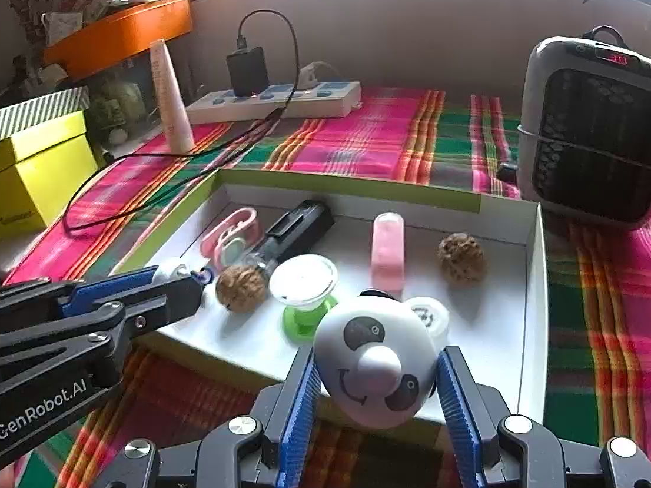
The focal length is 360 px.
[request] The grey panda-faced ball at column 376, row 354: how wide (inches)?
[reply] The width across the grey panda-faced ball at column 376, row 354 works out to 1.4 in.
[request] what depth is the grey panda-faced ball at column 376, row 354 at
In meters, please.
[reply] The grey panda-faced ball at column 376, row 354 lies at roughly 0.104 m from the camera.
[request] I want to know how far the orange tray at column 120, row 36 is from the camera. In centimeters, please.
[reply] The depth of the orange tray at column 120, row 36 is 34.6 cm.
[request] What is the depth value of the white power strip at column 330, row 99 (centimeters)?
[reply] The camera sees the white power strip at column 330, row 99 at a depth of 39.5 cm.
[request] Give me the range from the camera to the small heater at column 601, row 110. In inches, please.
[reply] From where the picture was taken, the small heater at column 601, row 110 is about 7.2 in away.
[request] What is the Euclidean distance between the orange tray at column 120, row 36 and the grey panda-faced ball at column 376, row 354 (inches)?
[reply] The segment joining the orange tray at column 120, row 36 and the grey panda-faced ball at column 376, row 354 has a length of 22.2 in.
